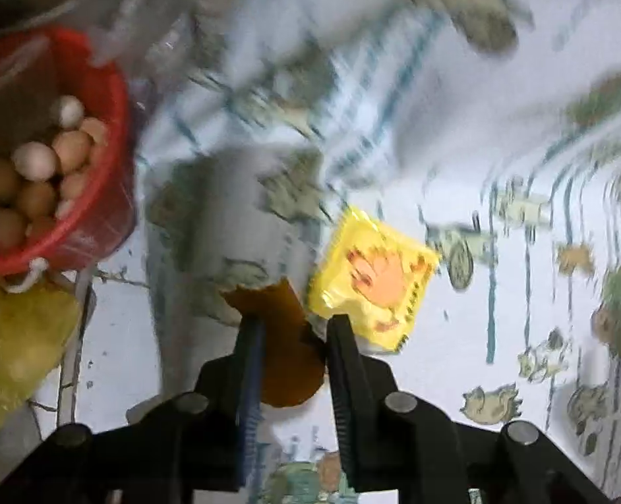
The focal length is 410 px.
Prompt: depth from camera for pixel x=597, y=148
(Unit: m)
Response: The distance between the lens and pixel x=597, y=148 is 0.211 m.

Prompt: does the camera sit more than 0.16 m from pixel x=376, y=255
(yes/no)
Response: Yes

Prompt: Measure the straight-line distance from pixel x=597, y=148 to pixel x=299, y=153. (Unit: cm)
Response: The segment joining pixel x=597, y=148 and pixel x=299, y=153 has a length of 19.8 cm.

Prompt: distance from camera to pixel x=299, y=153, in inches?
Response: The estimated depth of pixel x=299, y=153 from the camera is 7.3 in.

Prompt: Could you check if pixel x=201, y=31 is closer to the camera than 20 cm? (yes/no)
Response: No

